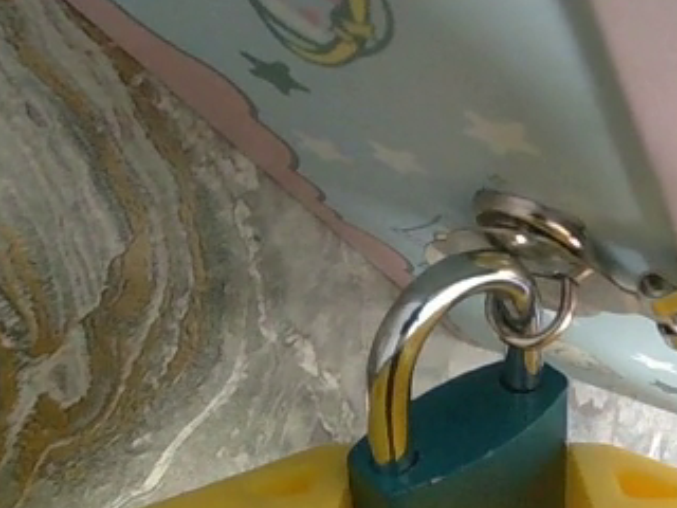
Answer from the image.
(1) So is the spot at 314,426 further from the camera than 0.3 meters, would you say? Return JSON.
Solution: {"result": false}
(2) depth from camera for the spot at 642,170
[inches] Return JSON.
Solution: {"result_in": 2.4}
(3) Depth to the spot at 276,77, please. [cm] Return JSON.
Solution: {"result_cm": 8.0}
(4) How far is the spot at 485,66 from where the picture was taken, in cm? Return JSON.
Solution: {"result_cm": 6.0}
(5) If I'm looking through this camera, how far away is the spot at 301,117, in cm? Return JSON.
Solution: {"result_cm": 8.7}
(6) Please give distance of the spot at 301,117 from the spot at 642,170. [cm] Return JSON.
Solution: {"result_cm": 3.8}
